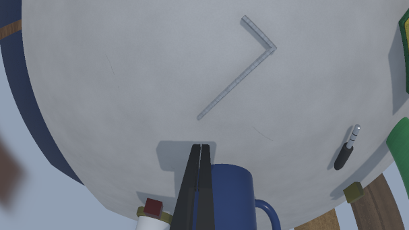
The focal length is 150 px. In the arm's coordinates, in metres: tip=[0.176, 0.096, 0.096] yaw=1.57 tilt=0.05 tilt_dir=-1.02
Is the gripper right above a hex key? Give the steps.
Hex key: at (247, 69)
Where the gripper would land: (203, 135)
Error right in the image ≈ 0.028 m
Error up in the image ≈ 0.056 m
Image right, in the arm's axes = (cos(yaw), sin(yaw)) = (cos(1.57), sin(1.57)) = (0.001, 1.000)
Image up, in the arm's axes = (-sin(yaw), cos(yaw)) = (-1.000, 0.001)
Move = error right × image right + error up × image up = 0.028 × (0.001, 1.000) + 0.056 × (-1.000, 0.001) = (-0.056, 0.028) m
New position = tip + move = (0.176, 0.096) + (-0.056, 0.028) = (0.120, 0.124) m
Length of the move = √((-0.056)² + 0.028²) = 0.063 m
Lined up (within 0.02 m)? 0.063 ≥ 0.02, so no
